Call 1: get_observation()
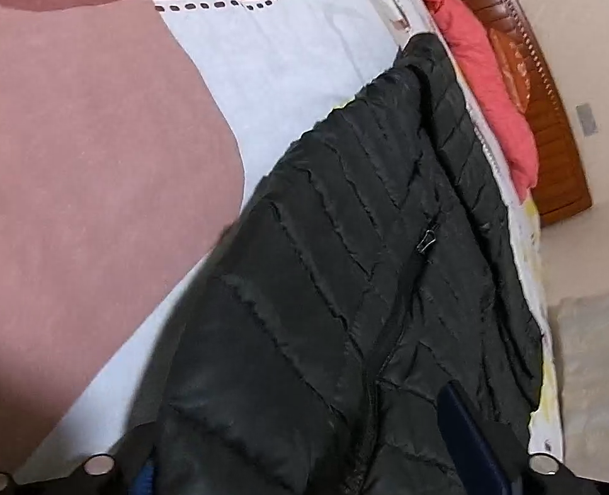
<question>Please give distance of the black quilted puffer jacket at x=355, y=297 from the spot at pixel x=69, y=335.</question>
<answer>~12.6 cm</answer>
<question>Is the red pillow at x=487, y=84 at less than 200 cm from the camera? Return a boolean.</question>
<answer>True</answer>
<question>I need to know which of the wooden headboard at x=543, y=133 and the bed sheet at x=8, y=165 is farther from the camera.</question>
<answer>The wooden headboard</answer>
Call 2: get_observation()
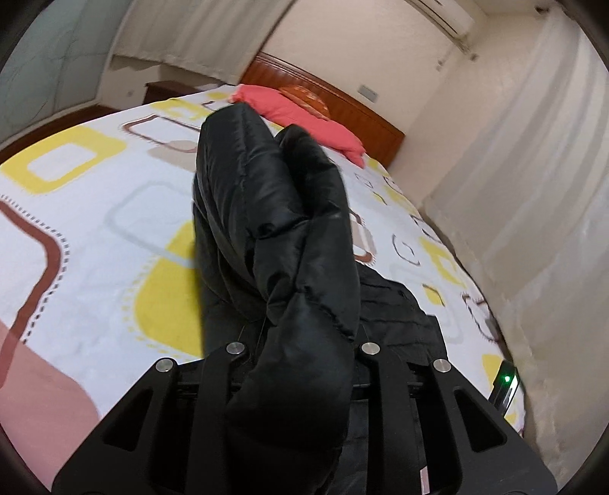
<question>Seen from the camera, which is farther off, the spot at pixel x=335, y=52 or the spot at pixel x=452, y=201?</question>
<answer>The spot at pixel x=335, y=52</answer>
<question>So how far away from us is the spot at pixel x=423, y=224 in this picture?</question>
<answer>~107.1 cm</answer>
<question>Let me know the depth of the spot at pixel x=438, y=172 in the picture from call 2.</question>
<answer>~121.8 cm</answer>
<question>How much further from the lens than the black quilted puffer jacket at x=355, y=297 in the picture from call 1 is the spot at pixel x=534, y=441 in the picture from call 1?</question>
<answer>~39.0 cm</answer>
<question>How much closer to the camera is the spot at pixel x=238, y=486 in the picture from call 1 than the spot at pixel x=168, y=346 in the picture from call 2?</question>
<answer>8.6 cm</answer>
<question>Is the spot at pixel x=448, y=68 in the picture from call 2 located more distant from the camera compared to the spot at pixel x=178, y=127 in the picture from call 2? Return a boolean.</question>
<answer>True</answer>
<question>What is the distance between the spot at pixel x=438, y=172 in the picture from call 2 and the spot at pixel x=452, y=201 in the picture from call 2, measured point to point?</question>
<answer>~31.5 cm</answer>
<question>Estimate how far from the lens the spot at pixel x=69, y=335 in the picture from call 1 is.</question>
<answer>~8.7 cm</answer>
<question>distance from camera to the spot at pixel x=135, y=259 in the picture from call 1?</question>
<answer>~11.0 cm</answer>
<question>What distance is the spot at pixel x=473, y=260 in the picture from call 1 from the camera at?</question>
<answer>~35.0 cm</answer>
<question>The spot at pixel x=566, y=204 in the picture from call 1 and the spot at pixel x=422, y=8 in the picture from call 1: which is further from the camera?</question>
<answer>The spot at pixel x=566, y=204 in the picture from call 1</answer>
